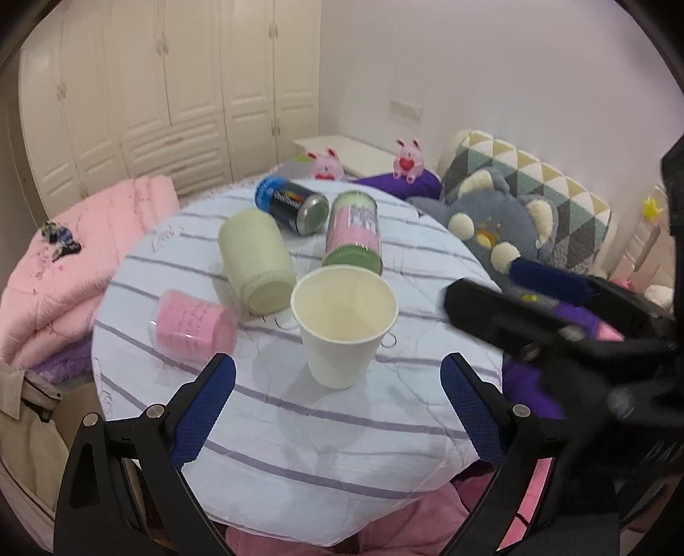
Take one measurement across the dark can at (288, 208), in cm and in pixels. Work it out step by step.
Actual size ~ 5.9 cm
Opposite edges: (282, 222), (300, 185)
Size in the image = sqrt((300 - 282)**2 + (222 - 185)**2) = 41 px
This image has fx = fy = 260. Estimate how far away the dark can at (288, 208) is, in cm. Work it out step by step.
Depth = focal length * actual size / size in the image = 260 * 5.9 / 41 = 37.4 cm
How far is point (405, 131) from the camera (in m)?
1.294
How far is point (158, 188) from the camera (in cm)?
107.0
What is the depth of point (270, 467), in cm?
15.9
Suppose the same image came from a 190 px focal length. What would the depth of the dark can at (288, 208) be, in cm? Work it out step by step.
Depth = focal length * actual size / size in the image = 190 * 5.9 / 41 = 27.3 cm
